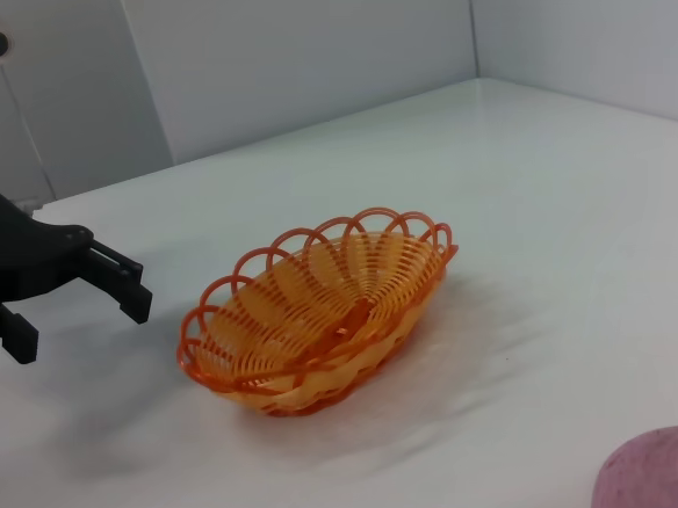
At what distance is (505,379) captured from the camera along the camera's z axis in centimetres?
34.1

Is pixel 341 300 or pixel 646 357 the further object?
pixel 341 300

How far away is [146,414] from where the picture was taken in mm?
376

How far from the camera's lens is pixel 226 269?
1.700 ft

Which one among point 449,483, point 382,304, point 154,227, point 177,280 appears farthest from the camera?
point 154,227

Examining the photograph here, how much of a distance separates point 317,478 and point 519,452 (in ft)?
0.285

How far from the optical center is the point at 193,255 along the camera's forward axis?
55.6 centimetres

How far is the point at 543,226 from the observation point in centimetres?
48.0

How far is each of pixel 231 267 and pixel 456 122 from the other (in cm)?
33.1

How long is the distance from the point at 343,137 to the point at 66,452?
0.493 meters

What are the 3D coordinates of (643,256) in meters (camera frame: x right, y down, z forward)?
(0.179, 0.002, 0.418)

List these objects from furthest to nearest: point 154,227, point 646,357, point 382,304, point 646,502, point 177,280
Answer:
point 154,227, point 177,280, point 382,304, point 646,357, point 646,502

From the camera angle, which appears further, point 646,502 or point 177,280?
point 177,280

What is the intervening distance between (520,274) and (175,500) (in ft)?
0.776

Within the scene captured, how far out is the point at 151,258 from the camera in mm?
568

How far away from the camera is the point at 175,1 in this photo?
75.7 cm

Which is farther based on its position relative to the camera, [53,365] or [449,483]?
[53,365]

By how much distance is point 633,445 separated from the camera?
0.241 m

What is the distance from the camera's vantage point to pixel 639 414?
0.303 meters

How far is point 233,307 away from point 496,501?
0.576 ft

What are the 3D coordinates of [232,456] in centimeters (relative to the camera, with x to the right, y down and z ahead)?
(-5.0, 9.5, 33.1)

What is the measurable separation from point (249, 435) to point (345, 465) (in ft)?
0.187

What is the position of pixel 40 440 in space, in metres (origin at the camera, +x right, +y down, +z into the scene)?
(-0.157, 0.098, 0.374)
